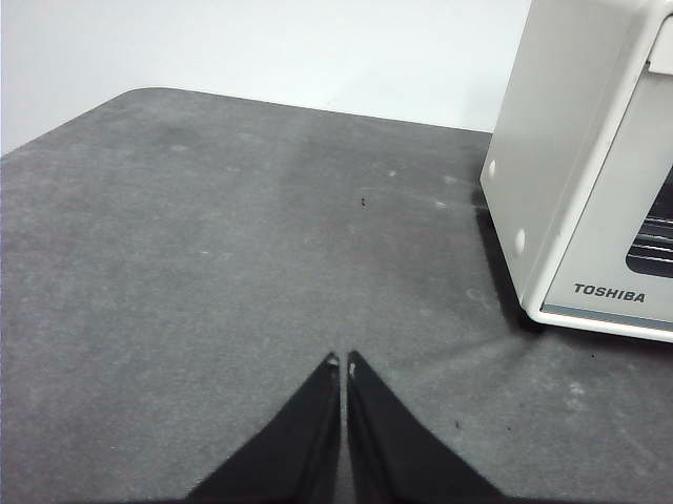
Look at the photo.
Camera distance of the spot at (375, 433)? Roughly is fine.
8 cm
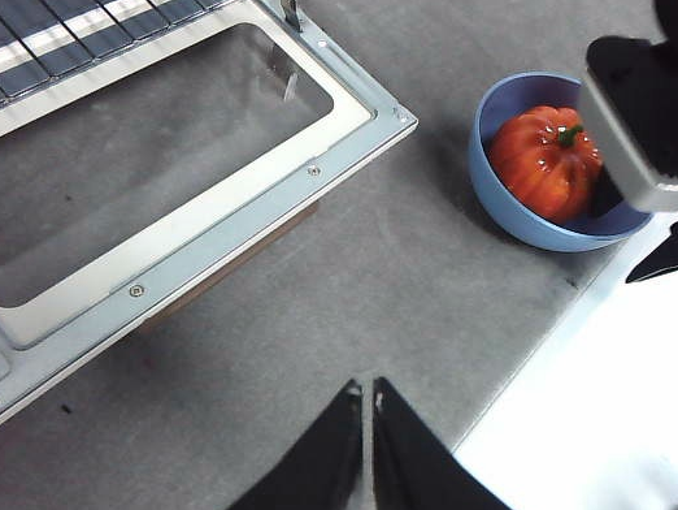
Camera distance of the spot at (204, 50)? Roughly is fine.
43 cm
